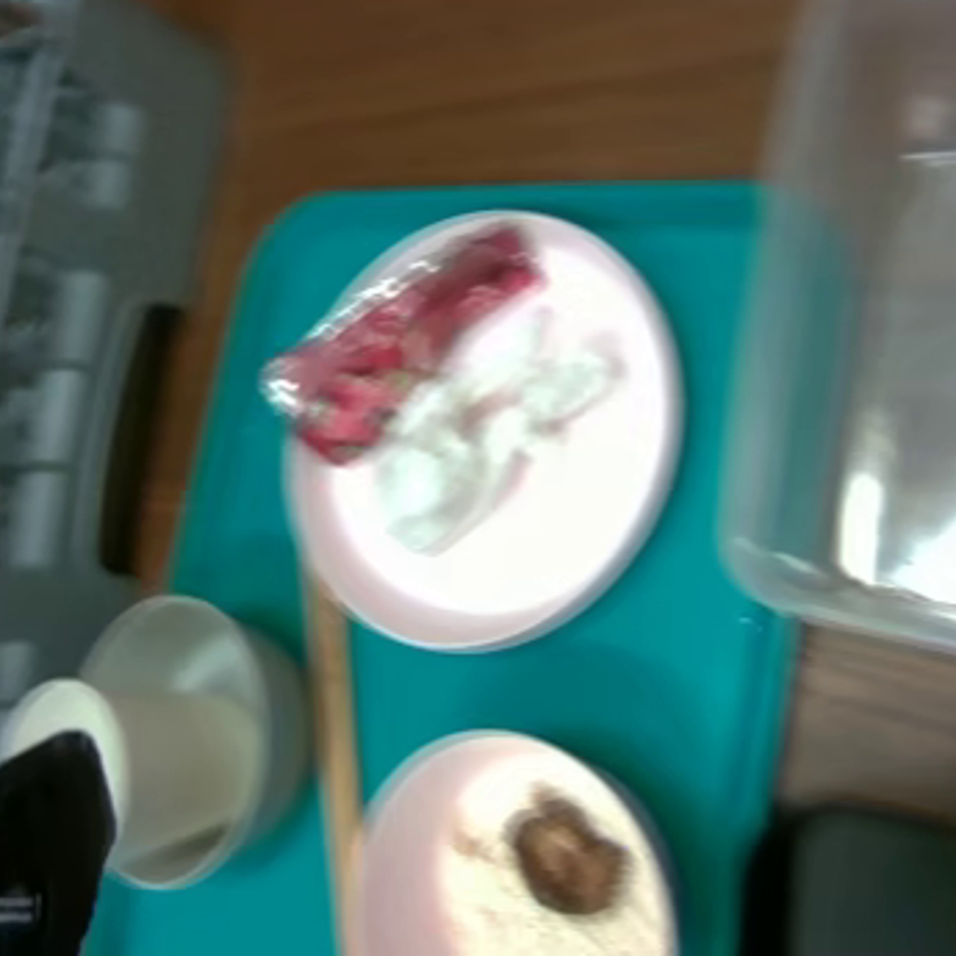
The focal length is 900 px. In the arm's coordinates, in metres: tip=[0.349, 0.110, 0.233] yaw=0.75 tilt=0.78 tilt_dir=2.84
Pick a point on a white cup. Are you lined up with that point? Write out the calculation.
White cup: pixel (181, 738)
Where the gripper would land, going straight down: (848, 701)
Offset right in the image ≈ -0.244 m
Offset up in the image ≈ -0.019 m
Image right, in the arm's axes = (cos(yaw), sin(yaw)) = (cos(0.75), sin(0.75)) = (0.732, 0.682)
Image up, in the arm's axes = (-sin(yaw), cos(yaw)) = (-0.682, 0.732)
Move = offset right × image right + offset up × image up = -0.244 × (0.732, 0.682) + (-0.019) × (-0.682, 0.732) = (-0.166, -0.180) m
Target = tip + move = (0.349, 0.110) + (-0.166, -0.180) = (0.183, -0.070) m
Distance to move = √((-0.166)² + (-0.180)²) = 0.245 m
Lined up (within 0.02 m)? 0.245 ≥ 0.02, so no
